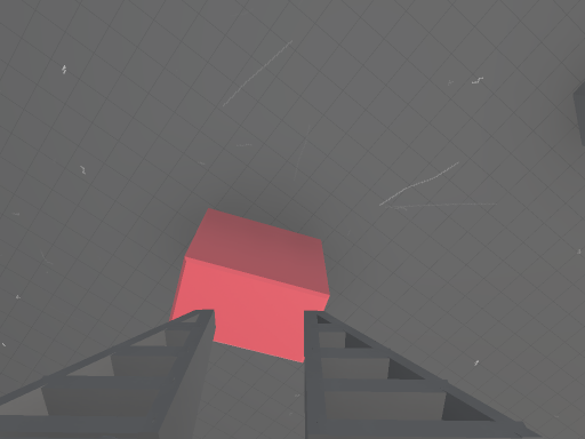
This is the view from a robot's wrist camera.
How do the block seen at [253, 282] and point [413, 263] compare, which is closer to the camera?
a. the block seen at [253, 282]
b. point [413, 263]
a.
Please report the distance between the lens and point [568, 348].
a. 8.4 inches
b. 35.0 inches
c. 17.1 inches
a.
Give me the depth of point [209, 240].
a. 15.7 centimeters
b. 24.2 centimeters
a.
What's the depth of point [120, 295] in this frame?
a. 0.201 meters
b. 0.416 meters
a.
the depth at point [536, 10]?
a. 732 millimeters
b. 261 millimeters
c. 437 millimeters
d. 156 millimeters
d.
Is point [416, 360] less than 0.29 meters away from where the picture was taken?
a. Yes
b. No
a.
